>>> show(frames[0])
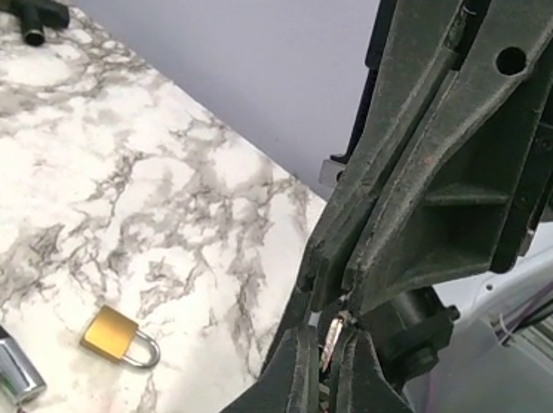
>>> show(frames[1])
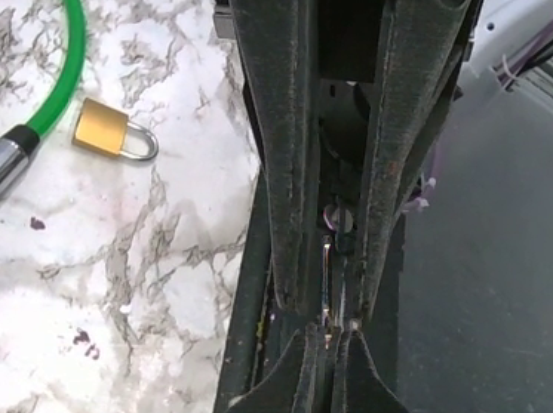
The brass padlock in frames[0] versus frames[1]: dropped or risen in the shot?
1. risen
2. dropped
2

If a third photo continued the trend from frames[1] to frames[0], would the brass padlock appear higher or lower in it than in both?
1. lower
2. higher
1

